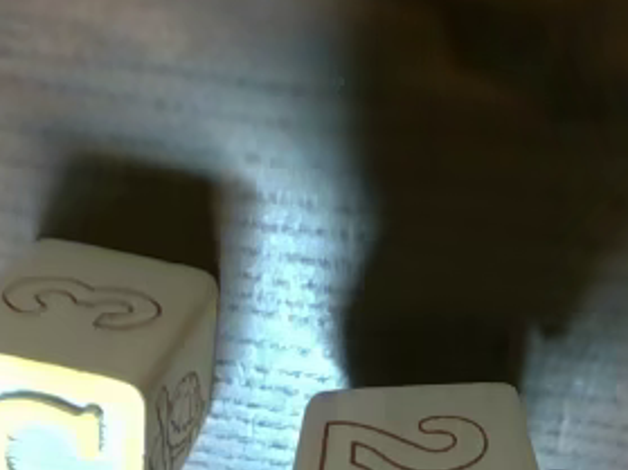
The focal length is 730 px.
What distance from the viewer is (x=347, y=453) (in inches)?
3.53

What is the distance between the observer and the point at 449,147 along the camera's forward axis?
0.099m

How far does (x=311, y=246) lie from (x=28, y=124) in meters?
0.044

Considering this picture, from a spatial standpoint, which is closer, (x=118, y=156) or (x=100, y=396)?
(x=100, y=396)

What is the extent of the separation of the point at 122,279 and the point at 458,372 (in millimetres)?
52

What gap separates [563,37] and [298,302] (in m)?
0.054

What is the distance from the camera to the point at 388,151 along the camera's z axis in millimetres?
101

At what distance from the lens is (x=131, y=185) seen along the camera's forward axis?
0.362 ft

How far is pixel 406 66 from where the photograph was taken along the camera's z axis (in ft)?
0.316

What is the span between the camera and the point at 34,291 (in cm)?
10.2

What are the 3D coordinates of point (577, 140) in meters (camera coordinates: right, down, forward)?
(0.035, -0.013, 0.095)

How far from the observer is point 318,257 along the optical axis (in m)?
0.109

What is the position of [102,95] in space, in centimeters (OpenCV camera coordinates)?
(-2.9, -1.9, 10.6)

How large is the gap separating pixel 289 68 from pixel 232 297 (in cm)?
3.6

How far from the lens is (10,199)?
0.115 metres

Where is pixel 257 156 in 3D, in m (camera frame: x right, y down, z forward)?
(-0.007, -0.011, 0.105)

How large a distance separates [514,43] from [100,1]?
0.054 meters

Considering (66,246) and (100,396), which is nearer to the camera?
(100,396)

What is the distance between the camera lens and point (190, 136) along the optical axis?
0.347 feet

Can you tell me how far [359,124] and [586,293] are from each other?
4.1 centimetres
